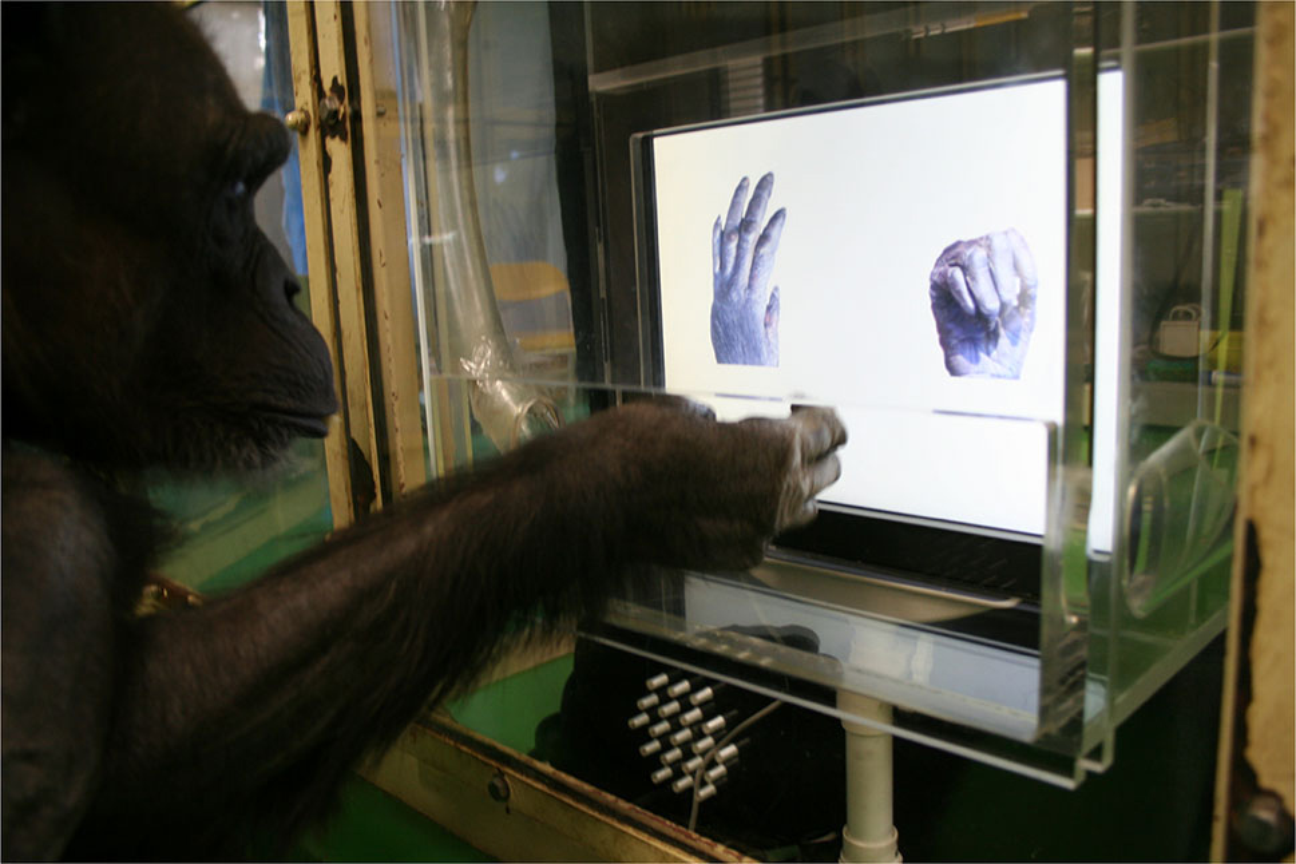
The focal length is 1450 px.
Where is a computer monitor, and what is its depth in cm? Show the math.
Pixel: (880, 293)
Edge pixels: (732, 121), (1045, 522)
Size in the image = √((1045 - 732)² + (522 - 121)²) = 509 px
Actual size ≈ 34.0 cm
Depth = focal length × actual size / size in the image = 1450 × 34.0 / 509 = 96.9 cm
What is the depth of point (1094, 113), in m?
0.697
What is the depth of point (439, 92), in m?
1.122
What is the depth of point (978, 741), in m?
0.771
